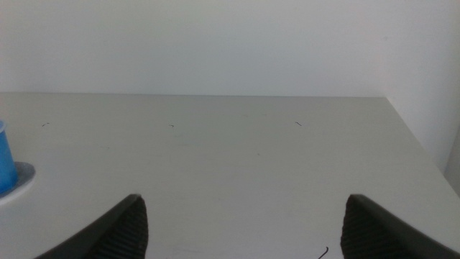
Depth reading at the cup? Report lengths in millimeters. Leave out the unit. 396
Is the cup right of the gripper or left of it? left
